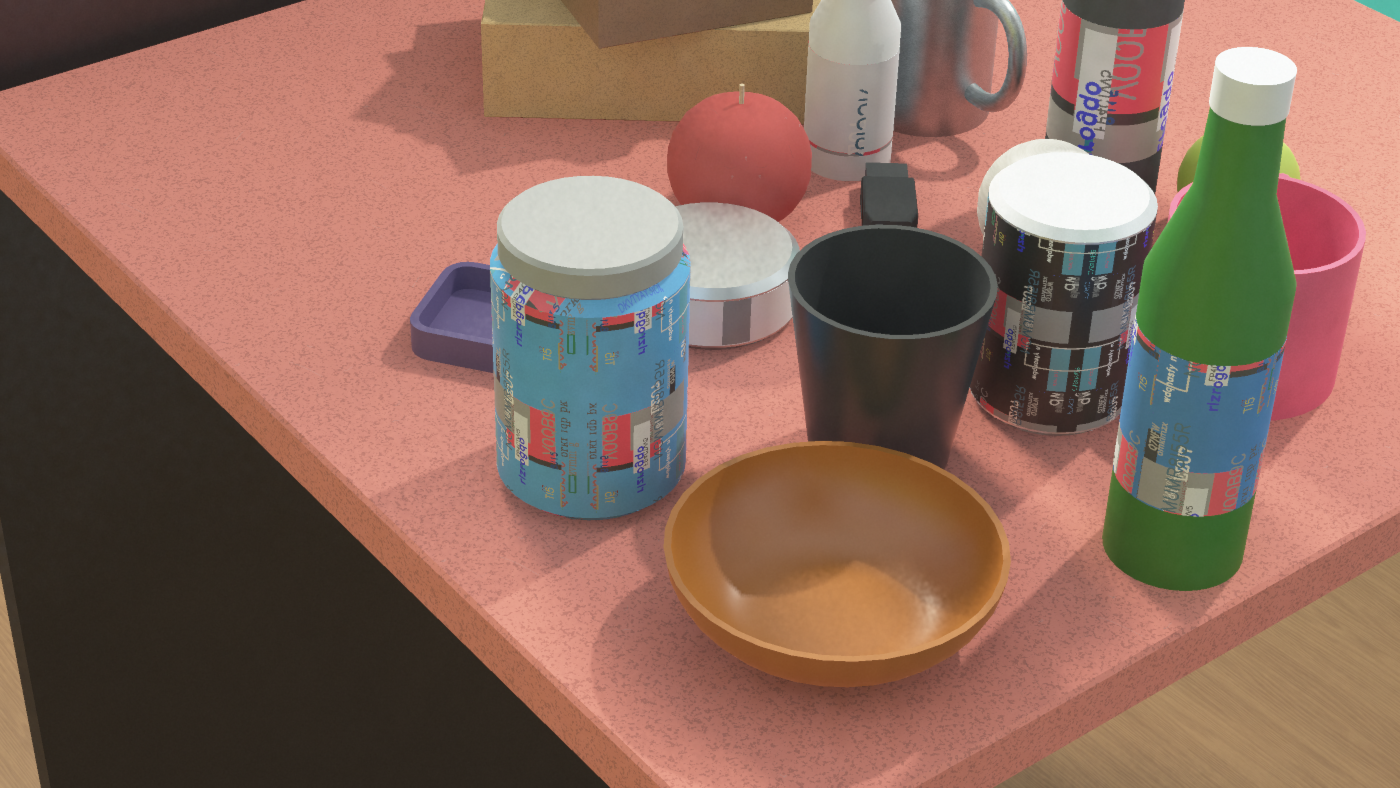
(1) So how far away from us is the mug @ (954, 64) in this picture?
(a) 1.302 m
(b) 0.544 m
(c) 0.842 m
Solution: (a)
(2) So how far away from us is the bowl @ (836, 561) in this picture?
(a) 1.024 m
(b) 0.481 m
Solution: (a)
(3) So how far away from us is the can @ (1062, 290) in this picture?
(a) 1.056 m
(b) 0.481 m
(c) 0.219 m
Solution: (a)
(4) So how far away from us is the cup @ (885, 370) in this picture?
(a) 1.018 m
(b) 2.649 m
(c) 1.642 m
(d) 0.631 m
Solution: (a)
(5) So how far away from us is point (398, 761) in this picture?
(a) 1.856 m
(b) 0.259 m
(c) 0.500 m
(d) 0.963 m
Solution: (a)
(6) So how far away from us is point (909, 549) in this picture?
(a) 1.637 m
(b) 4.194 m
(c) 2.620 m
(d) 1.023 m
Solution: (d)
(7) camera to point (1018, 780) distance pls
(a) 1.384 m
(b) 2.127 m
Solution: (b)
